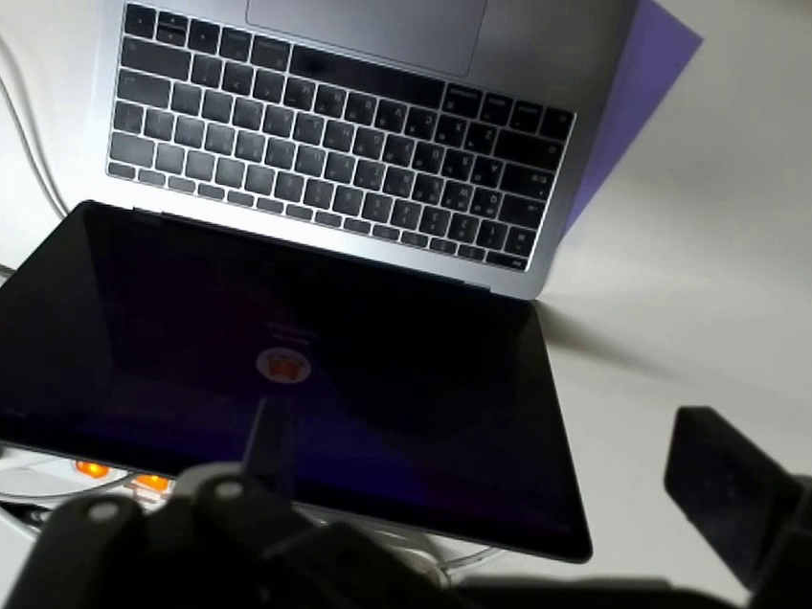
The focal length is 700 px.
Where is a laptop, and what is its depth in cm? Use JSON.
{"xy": [357, 127], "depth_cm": 43.8}
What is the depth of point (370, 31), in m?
0.42
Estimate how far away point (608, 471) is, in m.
0.52
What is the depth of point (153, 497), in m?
0.48
